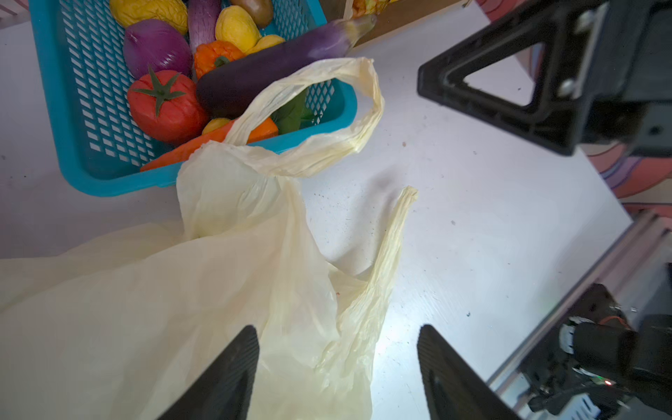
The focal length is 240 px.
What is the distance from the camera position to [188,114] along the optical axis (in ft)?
0.87

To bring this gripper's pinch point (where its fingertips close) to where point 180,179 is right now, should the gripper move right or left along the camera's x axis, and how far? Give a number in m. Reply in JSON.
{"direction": "left", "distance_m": 0.121}

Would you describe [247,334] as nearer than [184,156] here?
Yes

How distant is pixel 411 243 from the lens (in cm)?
34.1

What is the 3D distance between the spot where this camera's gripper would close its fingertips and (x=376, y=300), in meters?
0.23

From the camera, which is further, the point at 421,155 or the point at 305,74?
the point at 421,155

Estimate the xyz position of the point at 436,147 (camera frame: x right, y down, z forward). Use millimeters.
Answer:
(159, -89, 382)

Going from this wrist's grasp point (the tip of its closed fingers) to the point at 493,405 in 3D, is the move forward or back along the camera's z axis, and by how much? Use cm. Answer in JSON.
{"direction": "back", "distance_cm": 3.7}

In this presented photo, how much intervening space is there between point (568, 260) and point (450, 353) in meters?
0.46

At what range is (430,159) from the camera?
0.38 metres

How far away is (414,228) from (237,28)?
0.35 metres

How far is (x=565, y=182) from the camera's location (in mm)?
414

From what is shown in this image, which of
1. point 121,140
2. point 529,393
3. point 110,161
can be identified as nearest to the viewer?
point 110,161

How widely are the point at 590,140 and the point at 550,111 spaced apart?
4.2cm

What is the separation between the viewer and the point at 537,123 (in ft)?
0.34

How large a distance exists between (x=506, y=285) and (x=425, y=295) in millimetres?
134

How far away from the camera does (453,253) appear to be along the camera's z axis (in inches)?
13.71

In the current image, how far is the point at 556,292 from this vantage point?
0.36 metres

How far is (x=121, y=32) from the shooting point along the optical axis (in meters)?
0.31

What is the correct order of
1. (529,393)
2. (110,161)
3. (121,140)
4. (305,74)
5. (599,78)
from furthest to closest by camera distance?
(529,393) → (121,140) → (110,161) → (305,74) → (599,78)

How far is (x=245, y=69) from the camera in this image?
24.1 centimetres

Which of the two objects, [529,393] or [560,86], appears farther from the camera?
[529,393]

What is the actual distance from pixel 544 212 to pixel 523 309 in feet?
0.52

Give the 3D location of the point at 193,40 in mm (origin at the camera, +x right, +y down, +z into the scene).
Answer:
(-194, -207, 313)

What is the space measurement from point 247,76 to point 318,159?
0.503 ft

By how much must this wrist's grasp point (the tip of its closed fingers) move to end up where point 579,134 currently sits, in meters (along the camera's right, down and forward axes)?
(0.099, -0.078, 0.001)

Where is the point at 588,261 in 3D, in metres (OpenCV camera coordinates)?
(0.413, 0.086, 0.388)
